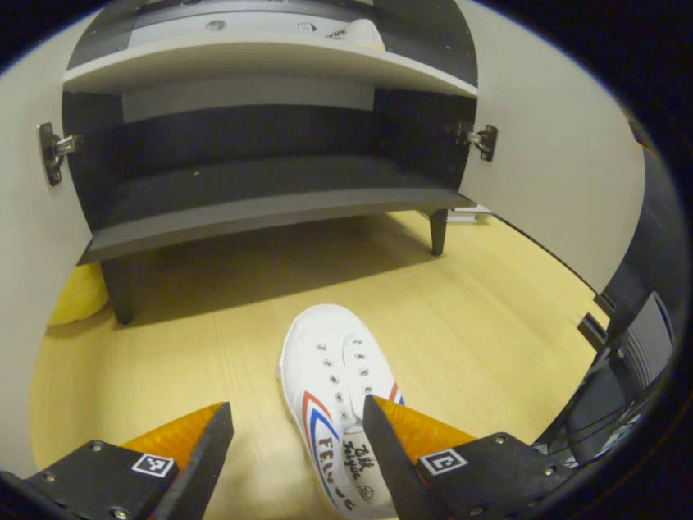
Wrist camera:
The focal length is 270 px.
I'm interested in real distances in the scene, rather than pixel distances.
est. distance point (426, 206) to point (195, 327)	0.308 meters.
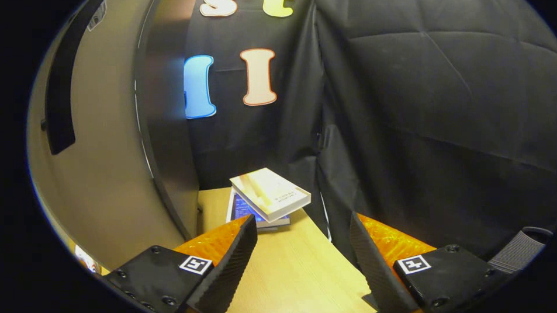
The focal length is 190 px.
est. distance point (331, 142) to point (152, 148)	0.801 meters.
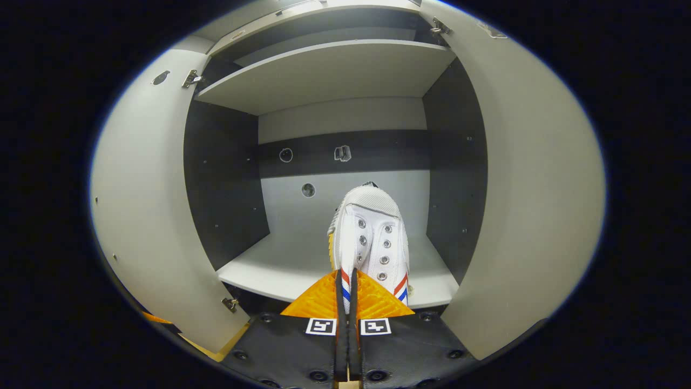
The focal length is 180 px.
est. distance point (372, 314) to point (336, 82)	0.416 meters.
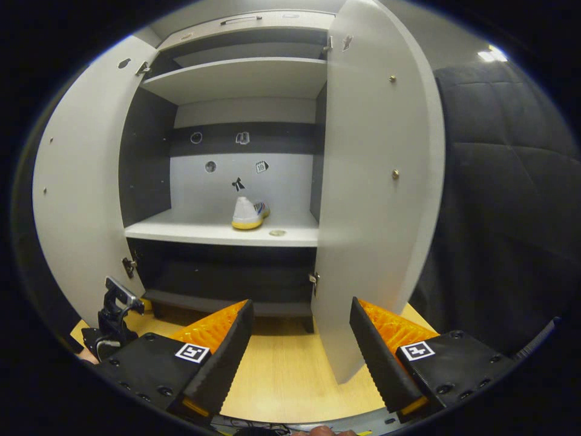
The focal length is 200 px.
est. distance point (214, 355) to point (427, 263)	1.065 meters.
